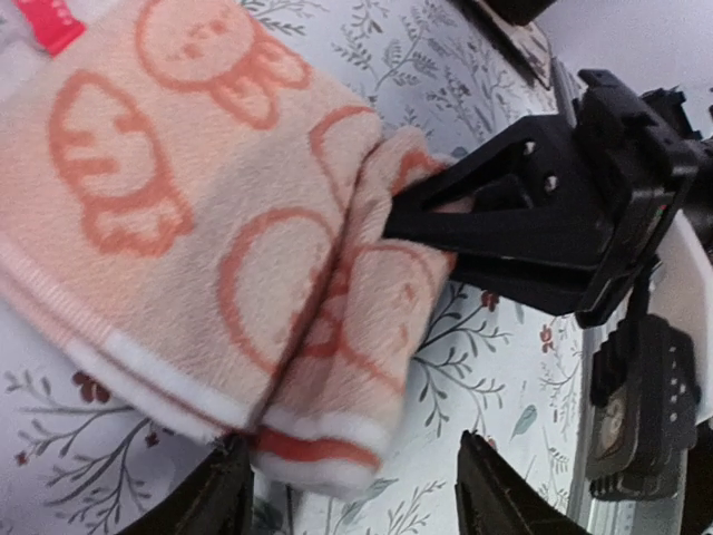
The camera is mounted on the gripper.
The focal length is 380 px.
> Identify whether the orange towel seen at (212,223) is left or right of the gripper in the image.
left
> Quick check: fingertips to the orange towel seen at (212,223), along the approach axis, how far in cm? Number only.
3.0
